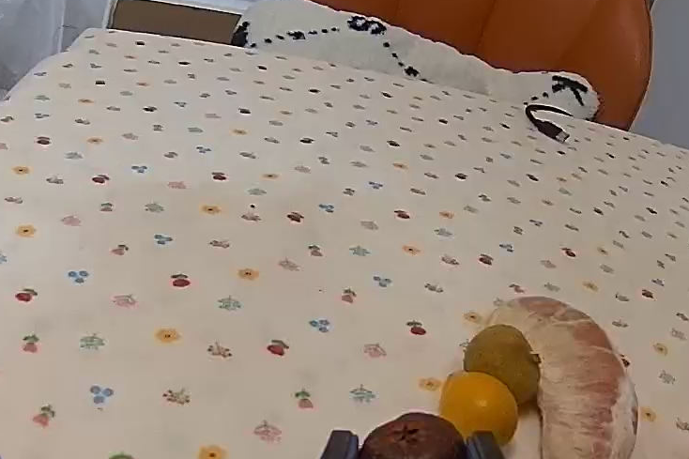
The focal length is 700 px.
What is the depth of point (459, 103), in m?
0.52
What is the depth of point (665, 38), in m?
1.71
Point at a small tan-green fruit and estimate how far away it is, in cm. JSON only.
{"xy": [499, 352], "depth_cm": 23.2}
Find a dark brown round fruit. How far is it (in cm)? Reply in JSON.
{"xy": [416, 453], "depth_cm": 14.4}
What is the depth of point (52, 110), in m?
0.32
